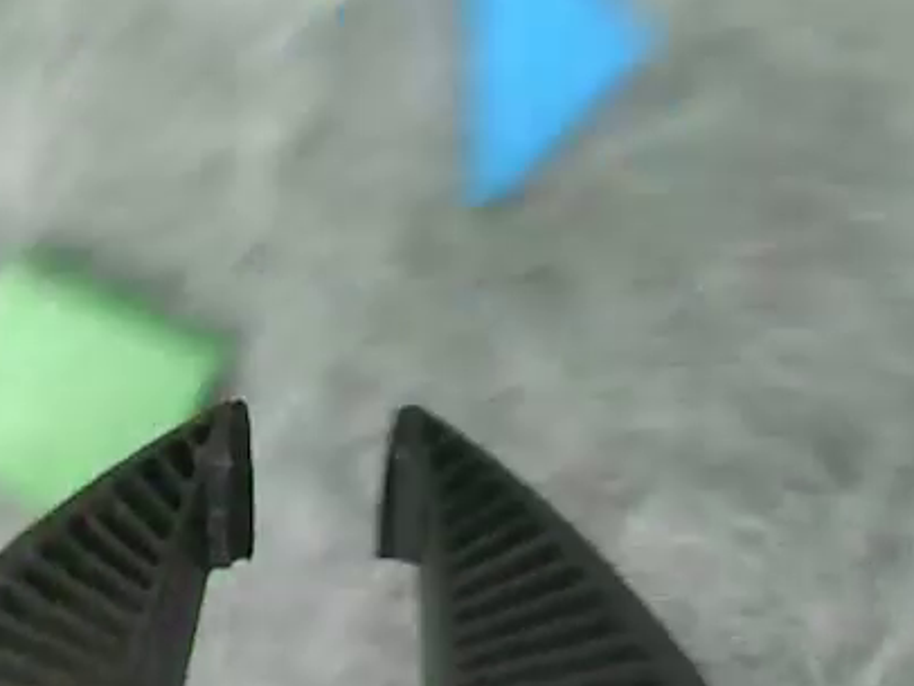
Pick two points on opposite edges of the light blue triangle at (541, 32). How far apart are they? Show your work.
Real span: about 3.1 cm
Edge pixels: (458, 35), (651, 29)
Apparent span = sqrt((651 - 458)^2 + (35 - 29)^2) = 193 px
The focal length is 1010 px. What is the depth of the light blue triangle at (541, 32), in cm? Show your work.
Depth = focal length * real span / apparent span = 1010 * 3.1 / 193 = 16.2 cm
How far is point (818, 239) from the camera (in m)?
0.166
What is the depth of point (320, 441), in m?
0.169
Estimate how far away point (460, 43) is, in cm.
15.6
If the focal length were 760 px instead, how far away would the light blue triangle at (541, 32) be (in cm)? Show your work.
Depth = focal length * real span / apparent span = 760 * 3.1 / 193 = 12.2 cm
